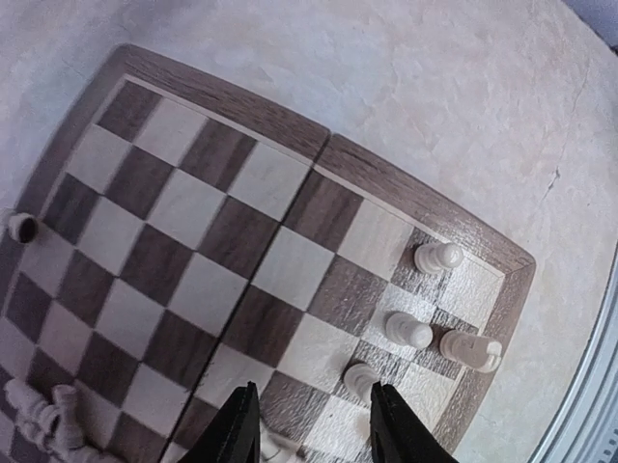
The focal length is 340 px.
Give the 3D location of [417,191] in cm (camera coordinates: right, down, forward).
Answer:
(5.5, -2.1, 16.8)

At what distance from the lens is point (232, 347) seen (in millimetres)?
149

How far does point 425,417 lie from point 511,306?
0.255 ft

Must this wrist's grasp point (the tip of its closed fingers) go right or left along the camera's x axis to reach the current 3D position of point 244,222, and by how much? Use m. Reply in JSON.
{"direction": "left", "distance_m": 0.032}

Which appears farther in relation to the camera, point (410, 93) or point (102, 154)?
point (410, 93)

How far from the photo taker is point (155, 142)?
15.8 centimetres

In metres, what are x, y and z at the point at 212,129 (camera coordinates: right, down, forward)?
(-0.049, -0.051, 0.161)

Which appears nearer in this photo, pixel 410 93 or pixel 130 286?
pixel 130 286

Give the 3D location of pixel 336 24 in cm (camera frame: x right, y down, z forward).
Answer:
(1.8, -14.4, 20.7)

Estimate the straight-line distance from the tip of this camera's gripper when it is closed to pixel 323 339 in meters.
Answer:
0.060

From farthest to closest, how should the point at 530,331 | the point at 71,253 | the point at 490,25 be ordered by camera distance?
the point at 490,25, the point at 530,331, the point at 71,253

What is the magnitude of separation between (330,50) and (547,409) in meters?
0.300

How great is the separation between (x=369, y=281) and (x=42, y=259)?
0.172 m

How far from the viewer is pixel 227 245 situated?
155mm

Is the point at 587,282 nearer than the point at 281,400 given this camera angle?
No

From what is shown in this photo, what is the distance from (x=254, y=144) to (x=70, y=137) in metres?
0.107

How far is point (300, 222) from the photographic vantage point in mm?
160

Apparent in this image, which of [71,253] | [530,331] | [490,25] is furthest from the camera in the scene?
[490,25]

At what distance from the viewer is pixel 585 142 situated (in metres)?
0.221

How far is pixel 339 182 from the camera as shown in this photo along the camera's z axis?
164mm

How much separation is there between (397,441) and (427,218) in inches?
4.74

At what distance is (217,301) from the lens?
151 millimetres

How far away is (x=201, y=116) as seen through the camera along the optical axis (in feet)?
0.531

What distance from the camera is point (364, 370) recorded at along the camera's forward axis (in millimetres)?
152

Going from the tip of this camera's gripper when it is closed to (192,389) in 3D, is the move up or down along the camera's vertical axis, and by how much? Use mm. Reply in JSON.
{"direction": "down", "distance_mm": 24}

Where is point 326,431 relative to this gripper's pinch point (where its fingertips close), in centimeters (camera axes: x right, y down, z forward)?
(0.7, 4.7, 5.4)

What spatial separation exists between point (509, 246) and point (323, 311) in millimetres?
111
